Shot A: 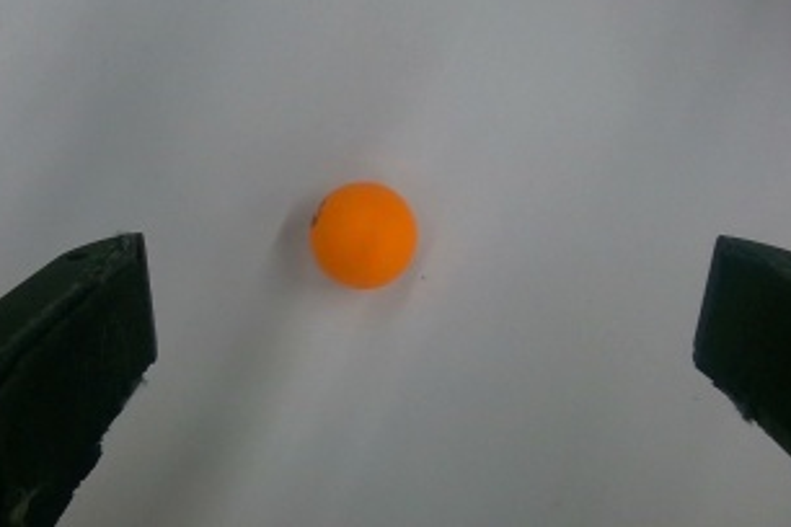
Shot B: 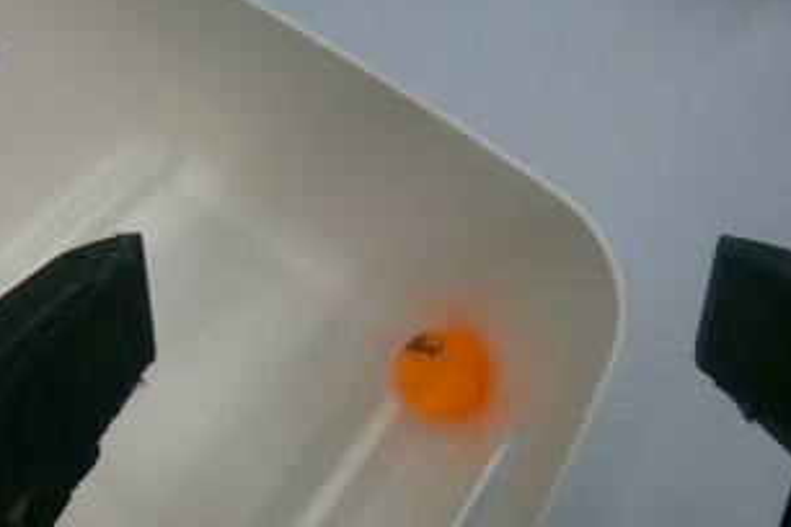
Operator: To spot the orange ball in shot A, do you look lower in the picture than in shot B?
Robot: No.
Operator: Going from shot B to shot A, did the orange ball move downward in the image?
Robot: No.
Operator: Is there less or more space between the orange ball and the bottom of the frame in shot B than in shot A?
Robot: Less.
